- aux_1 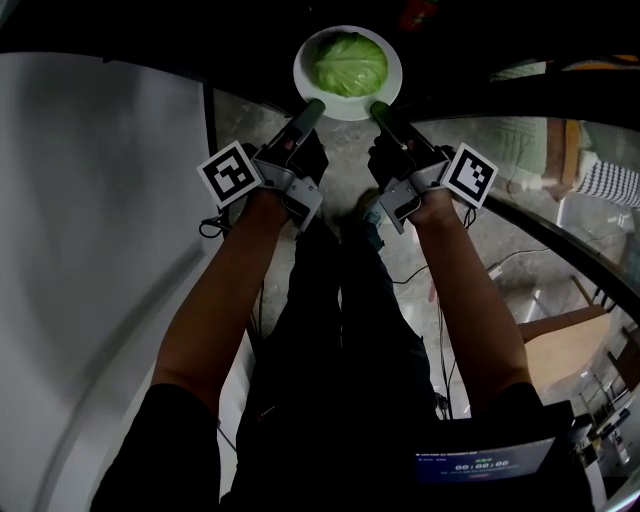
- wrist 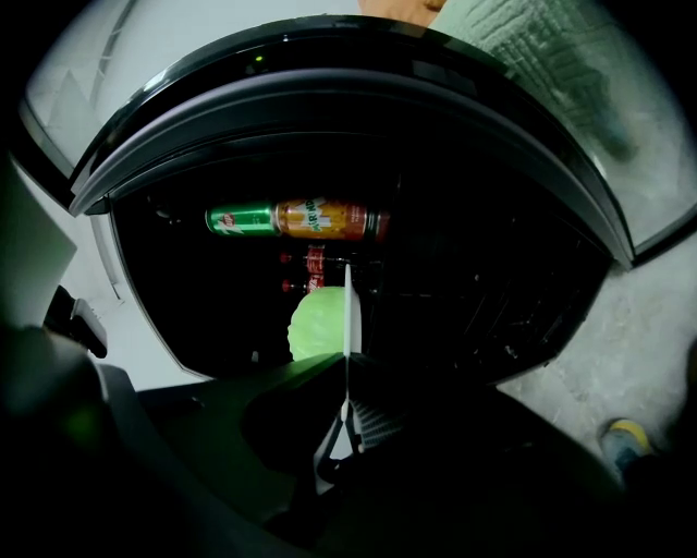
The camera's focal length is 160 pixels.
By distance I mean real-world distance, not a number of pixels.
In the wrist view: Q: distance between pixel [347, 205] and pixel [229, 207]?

Estimated: 12.9 centimeters.

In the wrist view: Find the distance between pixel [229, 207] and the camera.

Roughly 14.8 centimeters.

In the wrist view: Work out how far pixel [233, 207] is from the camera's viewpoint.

14.8 centimeters from the camera.

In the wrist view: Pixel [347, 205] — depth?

14.7 centimeters.

